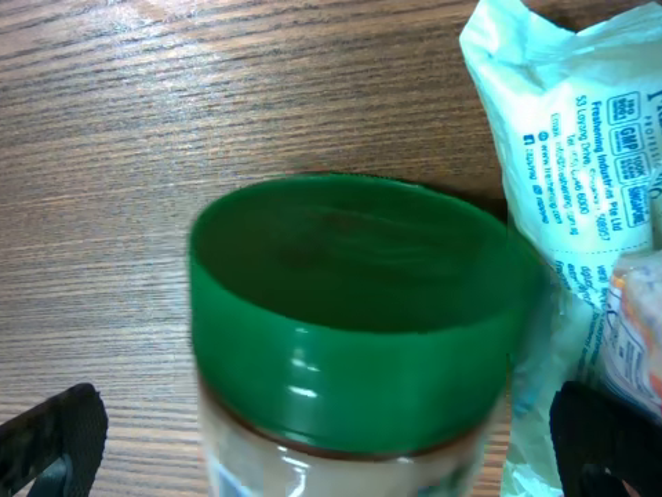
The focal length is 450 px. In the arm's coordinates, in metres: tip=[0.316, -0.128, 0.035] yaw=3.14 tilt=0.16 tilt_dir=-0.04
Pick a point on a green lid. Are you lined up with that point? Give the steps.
Green lid: pixel (367, 285)
Going straight down, the gripper lands at: (326, 408)
Error right in the picture ≈ 0.007 m
Error up in the picture ≈ 0.030 m
Picture right, in the arm's axes = (cos(yaw), sin(yaw)) = (cos(3.14), sin(3.14)) = (-1.000, 0.002)
Picture up, in the arm's axes = (-sin(yaw), cos(yaw)) = (-0.002, -1.000)
Move = error right · picture right + error up · picture up = 0.007 · (-1.000, 0.002) + 0.030 · (-0.002, -1.000) = (-0.007, -0.030) m
New position = tip + move = (0.316, -0.128) + (-0.007, -0.030) = (0.309, -0.158) m
Distance to move = √((-0.007)² + (-0.030)²) = 0.031 m
Lined up (within 0.02 m)? 0.031 ≥ 0.02, so no
